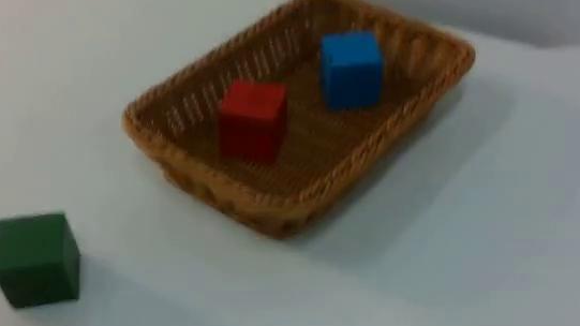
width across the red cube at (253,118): 6.2 cm
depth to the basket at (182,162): 49.7 cm
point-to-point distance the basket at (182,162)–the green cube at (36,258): 12.6 cm
